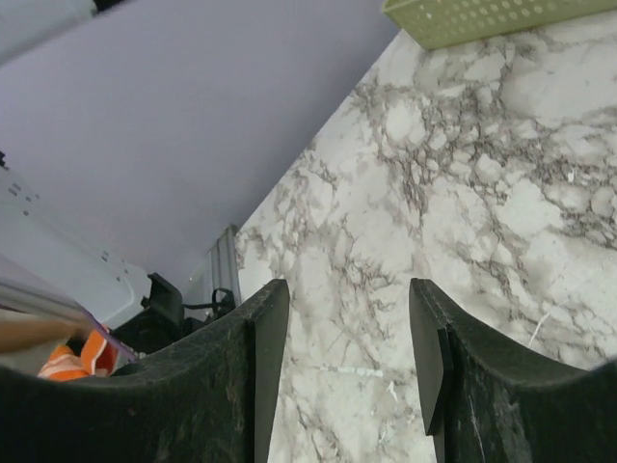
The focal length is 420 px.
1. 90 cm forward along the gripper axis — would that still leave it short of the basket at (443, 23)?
no
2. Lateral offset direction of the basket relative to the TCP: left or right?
right
